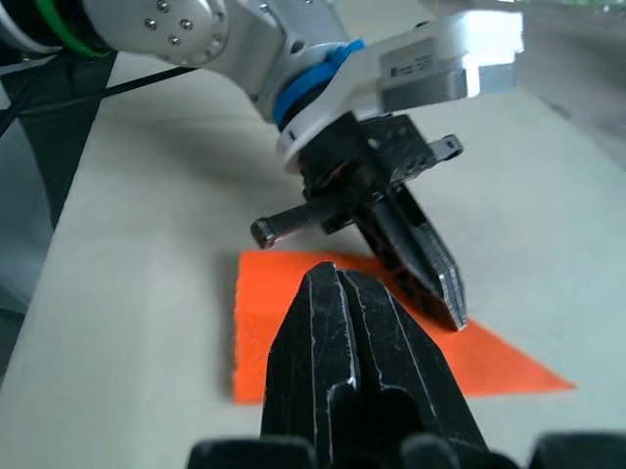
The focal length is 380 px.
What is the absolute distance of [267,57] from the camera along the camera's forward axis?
0.184m

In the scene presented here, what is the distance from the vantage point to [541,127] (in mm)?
335

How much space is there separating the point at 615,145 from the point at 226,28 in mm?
331

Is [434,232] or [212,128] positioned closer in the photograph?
[434,232]

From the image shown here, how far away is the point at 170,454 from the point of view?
135 mm

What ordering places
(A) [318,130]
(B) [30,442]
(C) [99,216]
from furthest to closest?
1. (C) [99,216]
2. (A) [318,130]
3. (B) [30,442]

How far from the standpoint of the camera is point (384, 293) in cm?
7.9

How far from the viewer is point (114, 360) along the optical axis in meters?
0.156

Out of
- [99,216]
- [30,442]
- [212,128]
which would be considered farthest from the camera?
[212,128]

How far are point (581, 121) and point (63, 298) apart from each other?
0.422 m

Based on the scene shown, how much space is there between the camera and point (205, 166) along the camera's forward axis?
24.4 cm

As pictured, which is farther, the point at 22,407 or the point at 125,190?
the point at 125,190

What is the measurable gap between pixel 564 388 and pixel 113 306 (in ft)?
0.672

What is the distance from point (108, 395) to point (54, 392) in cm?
2.0

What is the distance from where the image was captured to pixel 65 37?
0.625 ft

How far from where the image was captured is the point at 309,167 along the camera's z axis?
18.5cm

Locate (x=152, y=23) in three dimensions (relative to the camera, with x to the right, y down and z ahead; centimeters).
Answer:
(-7.5, -9.7, 17.7)

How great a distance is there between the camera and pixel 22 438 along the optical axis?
0.133 metres

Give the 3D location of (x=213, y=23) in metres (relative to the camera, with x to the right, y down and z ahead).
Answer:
(-0.046, -0.097, 0.177)

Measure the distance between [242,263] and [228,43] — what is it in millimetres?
109

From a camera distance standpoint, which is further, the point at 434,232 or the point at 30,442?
the point at 434,232

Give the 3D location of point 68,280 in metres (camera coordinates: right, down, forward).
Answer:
(-0.115, 0.023, 0.178)

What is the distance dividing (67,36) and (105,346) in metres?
0.153
